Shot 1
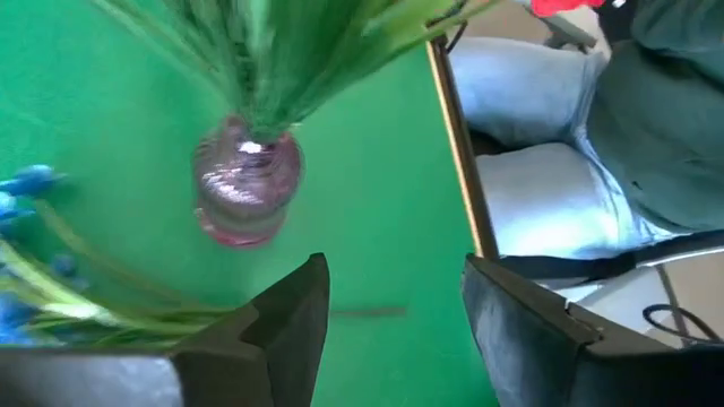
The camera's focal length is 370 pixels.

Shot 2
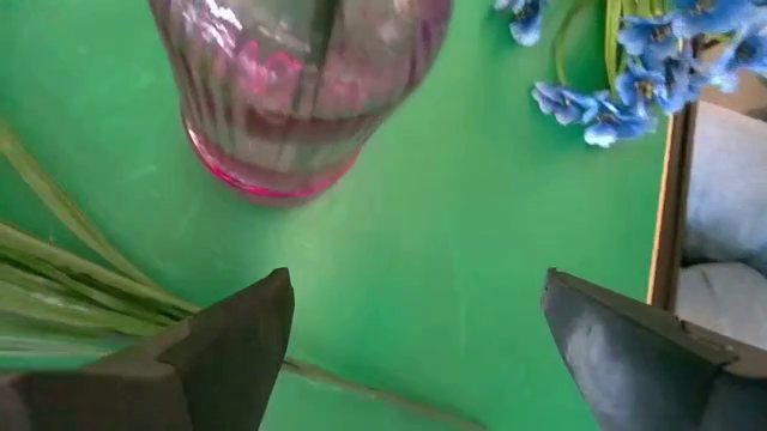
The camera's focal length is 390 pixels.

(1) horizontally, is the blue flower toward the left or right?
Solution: right
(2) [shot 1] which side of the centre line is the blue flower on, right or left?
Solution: left
